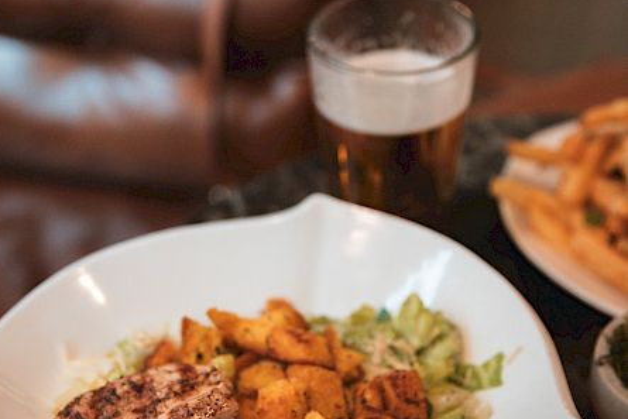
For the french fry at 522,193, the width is 0.01m.
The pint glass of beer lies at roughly 0.74m from the camera.
